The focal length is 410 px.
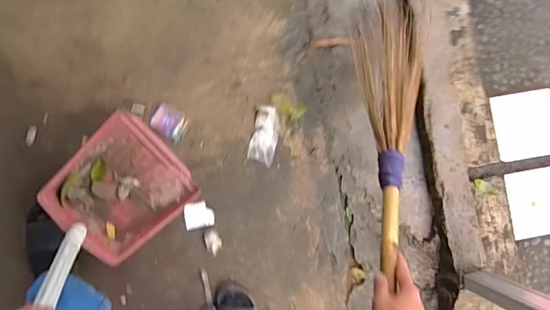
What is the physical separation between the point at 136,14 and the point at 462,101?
96.6cm

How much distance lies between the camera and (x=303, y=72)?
1161 millimetres

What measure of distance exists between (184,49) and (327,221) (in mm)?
620

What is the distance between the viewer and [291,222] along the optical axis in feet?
3.818

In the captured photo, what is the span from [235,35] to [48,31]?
483mm

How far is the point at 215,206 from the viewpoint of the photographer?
1133 mm

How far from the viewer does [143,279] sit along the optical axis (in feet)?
3.628

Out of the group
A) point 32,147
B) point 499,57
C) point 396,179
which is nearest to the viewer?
point 396,179

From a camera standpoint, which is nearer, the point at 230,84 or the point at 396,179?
the point at 396,179

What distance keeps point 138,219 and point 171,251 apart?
168 mm

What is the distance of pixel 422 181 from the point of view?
119.3 cm

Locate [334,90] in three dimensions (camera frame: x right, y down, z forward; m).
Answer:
(0.168, -0.183, 1.176)

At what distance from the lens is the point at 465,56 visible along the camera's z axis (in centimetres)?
125.0

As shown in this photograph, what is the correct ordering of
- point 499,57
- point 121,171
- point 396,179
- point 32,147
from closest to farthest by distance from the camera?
1. point 396,179
2. point 121,171
3. point 32,147
4. point 499,57

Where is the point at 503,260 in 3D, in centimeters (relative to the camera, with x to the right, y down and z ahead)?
(67.7, 31.4, 122.7)

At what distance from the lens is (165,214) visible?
1.008m

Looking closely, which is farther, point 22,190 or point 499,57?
point 499,57

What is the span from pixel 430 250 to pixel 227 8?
34.91 inches

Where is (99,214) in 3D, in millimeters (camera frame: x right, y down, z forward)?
(-409, 139, 963)

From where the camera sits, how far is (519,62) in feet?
4.192

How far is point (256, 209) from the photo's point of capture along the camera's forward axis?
114.7 centimetres

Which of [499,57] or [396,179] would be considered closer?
[396,179]

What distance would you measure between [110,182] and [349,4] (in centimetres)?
78.9
